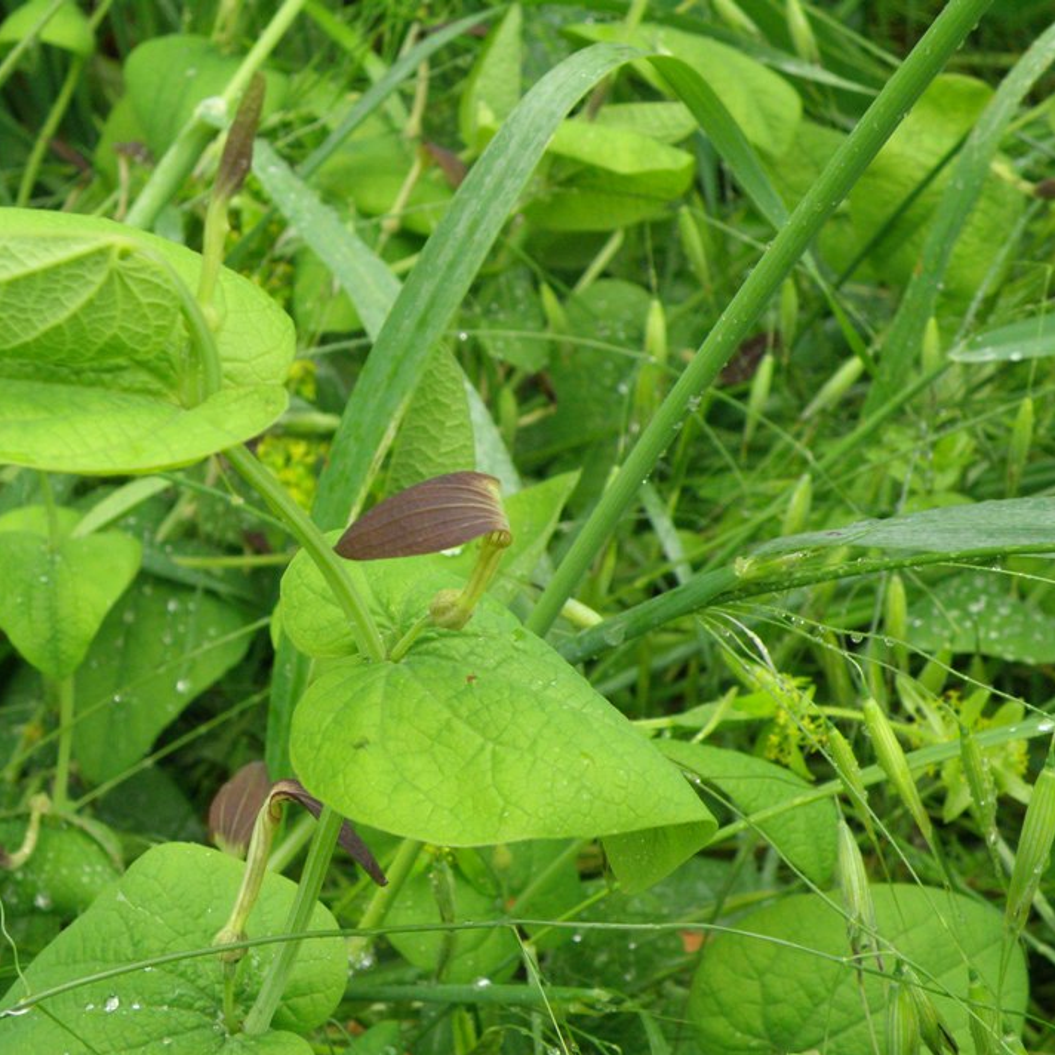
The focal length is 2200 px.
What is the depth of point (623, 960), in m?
0.32
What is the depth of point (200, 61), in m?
0.42
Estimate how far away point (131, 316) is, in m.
0.20
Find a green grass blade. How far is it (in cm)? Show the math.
Location: (449, 276)
Edge pixels: (313, 513), (599, 45)
Apparent size = √((599 - 313)² + (513 - 45)²) = 548 px
Real size ≈ 7.3 cm
Distance from the camera = focal length · real size / apparent size = 2200 · 7.3 / 548 = 29.3 cm
